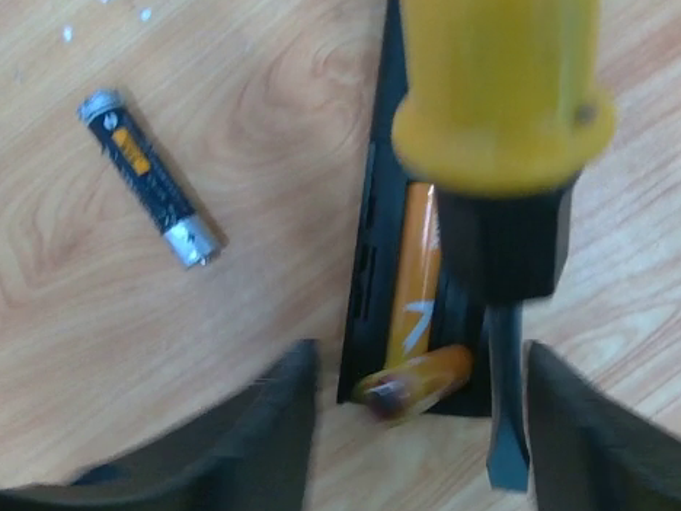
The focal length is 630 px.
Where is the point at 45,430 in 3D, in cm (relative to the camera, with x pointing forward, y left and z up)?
(16.1, 7.1, -4.3)

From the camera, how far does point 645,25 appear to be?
143 millimetres

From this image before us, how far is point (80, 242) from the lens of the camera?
0.157 metres

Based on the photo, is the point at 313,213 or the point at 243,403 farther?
the point at 313,213

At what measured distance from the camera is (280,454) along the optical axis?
0.109 metres

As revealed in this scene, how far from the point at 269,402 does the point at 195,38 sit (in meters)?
0.089

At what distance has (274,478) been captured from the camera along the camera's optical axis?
0.344ft

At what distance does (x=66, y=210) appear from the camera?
0.515 ft

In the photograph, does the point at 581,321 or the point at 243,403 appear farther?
the point at 581,321

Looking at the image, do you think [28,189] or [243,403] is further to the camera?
[28,189]

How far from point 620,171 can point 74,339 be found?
137mm

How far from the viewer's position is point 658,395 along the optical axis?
0.486 ft

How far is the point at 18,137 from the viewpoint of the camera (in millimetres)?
157

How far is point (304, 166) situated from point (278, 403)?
0.210ft

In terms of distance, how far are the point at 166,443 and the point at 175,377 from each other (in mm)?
69

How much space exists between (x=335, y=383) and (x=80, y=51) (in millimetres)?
97

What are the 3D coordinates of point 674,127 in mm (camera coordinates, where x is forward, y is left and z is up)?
(144, -81, 31)

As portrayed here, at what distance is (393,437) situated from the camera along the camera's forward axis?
154 mm

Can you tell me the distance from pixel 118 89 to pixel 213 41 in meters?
0.024

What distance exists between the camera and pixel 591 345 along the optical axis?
5.86 inches

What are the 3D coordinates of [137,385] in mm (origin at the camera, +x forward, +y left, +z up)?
(159, 48, -32)
